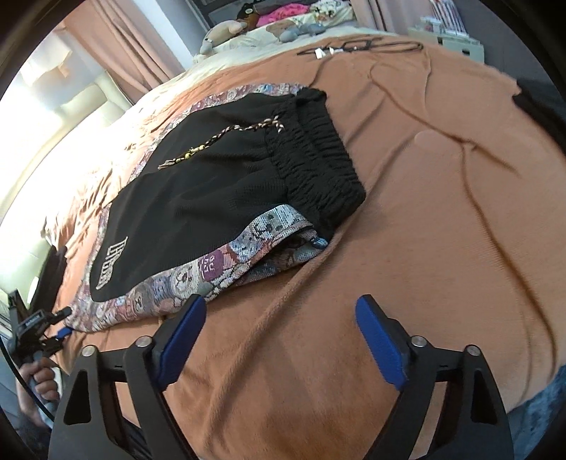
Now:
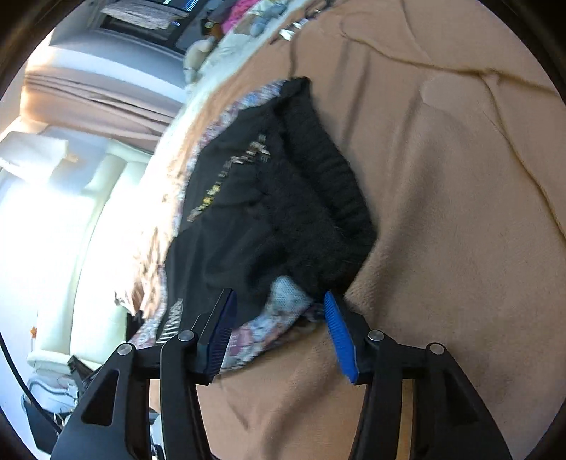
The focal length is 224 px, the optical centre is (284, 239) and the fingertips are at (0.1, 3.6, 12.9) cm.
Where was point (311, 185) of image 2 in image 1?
[322, 156]
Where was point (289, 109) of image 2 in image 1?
[305, 107]
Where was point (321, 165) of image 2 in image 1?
[326, 151]
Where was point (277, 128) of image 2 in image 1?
[293, 114]
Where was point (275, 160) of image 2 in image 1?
[290, 132]
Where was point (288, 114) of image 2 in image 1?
[304, 109]
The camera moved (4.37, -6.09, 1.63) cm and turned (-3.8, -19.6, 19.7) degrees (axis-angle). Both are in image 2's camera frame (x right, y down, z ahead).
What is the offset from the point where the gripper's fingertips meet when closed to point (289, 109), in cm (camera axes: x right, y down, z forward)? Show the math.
Match in image 1: (305, 107)
Lens distortion: too large to triangulate
Estimated depth ~ 22.1 cm
Right of the camera ~ 0.5 cm
Down from the camera ~ -14.6 cm
Offset = (right, down, depth) - fingertips = (0.5, -14.6, 22.1) - (0.1, 3.6, 12.9) = (0.4, -18.2, 9.2) cm
Is that point where the fingertips would close? no
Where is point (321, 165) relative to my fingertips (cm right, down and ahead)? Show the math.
Match in image 1: (326, 151)
Lens distortion: small
With the camera's turn undone = (326, 151) rotated by (3.8, 19.6, -19.7) degrees = (373, 98)
Disparity in y = 98 - 165 = -67 px
Pixels from centre = 98 - 239 = -141 px
Depth = (focal length * move down - pixels from centre * move ahead) / disparity = (224 * (-6.09) - (-141) * 1.63) / (-67) = (-1364.16 - (-229.83)) / (-67) = -1134.33 / (-67) = 16.9 cm
Right of the camera ~ 2.9 cm
Down from the camera ~ -5.9 cm
Offset = (right, down, depth) - fingertips = (2.9, -5.9, 16.9) - (0.1, 3.6, 12.9) = (2.8, -9.5, 4.0) cm
Is that point where the fingertips would close? no
